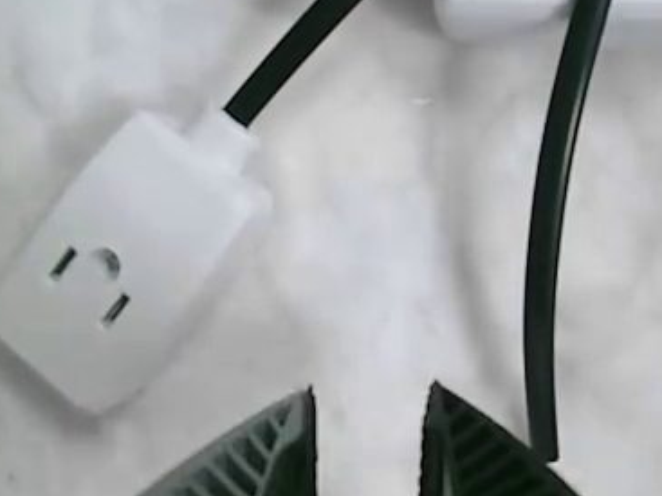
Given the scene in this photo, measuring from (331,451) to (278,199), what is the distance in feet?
0.146

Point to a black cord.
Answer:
(561, 195)

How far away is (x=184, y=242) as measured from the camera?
12.2 centimetres

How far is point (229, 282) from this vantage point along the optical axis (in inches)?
5.22

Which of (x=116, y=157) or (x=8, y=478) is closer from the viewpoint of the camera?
(x=116, y=157)

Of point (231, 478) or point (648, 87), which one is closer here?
point (231, 478)

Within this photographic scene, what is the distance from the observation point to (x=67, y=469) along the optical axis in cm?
14.7

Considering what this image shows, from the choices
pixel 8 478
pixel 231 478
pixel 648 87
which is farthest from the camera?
pixel 8 478

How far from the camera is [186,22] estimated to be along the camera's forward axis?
13.6 cm

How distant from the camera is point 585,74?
0.359 ft

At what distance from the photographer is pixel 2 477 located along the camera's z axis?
149 mm

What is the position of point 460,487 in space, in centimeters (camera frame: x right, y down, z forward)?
(1.6, 3.0, 10.1)

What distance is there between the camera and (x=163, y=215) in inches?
4.80

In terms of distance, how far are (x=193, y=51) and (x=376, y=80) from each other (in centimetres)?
3.1

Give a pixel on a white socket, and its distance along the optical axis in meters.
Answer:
(119, 262), 0.124 meters

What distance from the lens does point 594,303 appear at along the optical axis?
0.133 meters

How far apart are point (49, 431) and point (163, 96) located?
2.47 inches

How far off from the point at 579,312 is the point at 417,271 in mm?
27

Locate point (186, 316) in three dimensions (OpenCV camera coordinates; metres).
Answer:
(-0.022, 0.010, 0.125)
